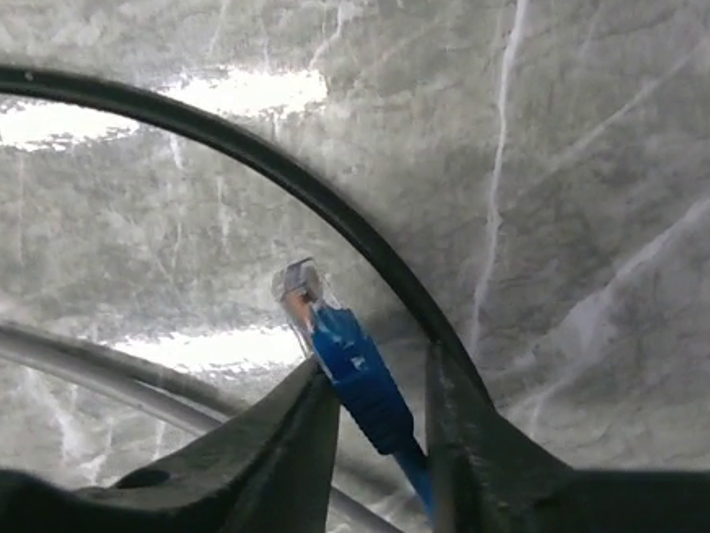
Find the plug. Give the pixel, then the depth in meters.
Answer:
[334, 338], 0.123 meters

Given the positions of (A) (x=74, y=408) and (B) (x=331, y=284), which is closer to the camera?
(B) (x=331, y=284)

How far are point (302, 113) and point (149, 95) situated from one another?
0.115 feet

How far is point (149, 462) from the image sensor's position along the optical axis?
0.590 feet

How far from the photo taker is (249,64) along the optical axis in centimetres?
14.6

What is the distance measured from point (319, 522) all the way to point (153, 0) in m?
0.114

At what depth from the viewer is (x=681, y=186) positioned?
140 millimetres

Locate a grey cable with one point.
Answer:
(33, 344)

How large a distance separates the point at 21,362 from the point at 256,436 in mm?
110

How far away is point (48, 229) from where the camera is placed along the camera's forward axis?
0.164 meters

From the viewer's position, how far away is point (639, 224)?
143mm

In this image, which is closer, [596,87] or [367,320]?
[596,87]

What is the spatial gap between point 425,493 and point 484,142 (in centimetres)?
8.0

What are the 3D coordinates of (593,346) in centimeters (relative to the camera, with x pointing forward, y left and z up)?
(15.3, -5.9, -2.0)

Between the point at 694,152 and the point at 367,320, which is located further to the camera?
the point at 367,320

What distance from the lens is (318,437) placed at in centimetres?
11.1

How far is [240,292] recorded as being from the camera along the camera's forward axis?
162 millimetres

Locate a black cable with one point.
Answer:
[279, 163]

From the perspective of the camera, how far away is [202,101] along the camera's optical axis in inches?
5.88

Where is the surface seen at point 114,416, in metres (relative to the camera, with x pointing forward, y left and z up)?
(0.177, 0.065, -0.041)
